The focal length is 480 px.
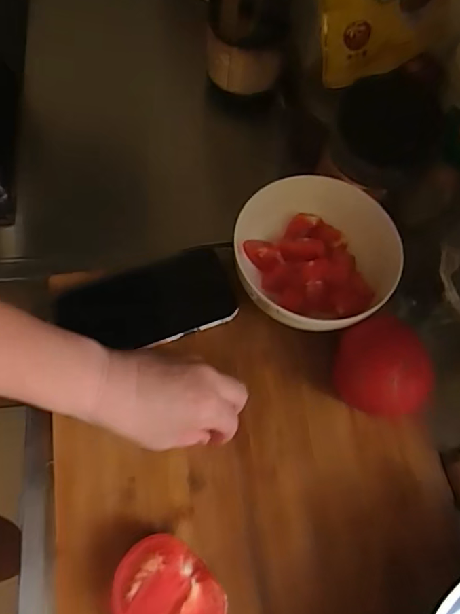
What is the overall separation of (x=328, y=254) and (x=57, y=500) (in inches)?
12.55

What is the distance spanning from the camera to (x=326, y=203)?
475 mm

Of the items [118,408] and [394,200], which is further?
[394,200]

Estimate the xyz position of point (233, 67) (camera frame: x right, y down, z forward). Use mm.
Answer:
(4, -270, 545)

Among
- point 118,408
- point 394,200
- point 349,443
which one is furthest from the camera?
point 394,200

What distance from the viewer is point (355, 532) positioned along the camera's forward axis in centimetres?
40.4

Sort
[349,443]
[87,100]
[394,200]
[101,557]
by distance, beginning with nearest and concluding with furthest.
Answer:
1. [101,557]
2. [349,443]
3. [394,200]
4. [87,100]

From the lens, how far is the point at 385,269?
463 mm

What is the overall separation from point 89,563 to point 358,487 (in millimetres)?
229

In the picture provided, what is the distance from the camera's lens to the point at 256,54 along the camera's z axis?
531 mm

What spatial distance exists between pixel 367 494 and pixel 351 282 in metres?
0.187

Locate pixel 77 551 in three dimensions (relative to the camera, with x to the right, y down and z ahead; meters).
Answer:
(-0.122, 0.195, 0.386)

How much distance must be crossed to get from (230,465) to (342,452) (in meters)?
0.098

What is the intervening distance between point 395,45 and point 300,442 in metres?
0.390

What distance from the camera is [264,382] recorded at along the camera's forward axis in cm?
44.4

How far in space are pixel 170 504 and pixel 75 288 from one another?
21.3 cm

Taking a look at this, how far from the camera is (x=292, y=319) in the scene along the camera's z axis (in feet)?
1.332

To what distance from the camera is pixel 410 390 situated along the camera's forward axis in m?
0.390

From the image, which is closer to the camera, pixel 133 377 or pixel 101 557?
pixel 133 377

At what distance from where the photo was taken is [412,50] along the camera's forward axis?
0.487 metres

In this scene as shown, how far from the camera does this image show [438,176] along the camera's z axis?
48.0 cm

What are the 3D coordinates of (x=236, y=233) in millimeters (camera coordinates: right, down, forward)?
(6, -70, 463)

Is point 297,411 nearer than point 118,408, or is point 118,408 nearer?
point 118,408
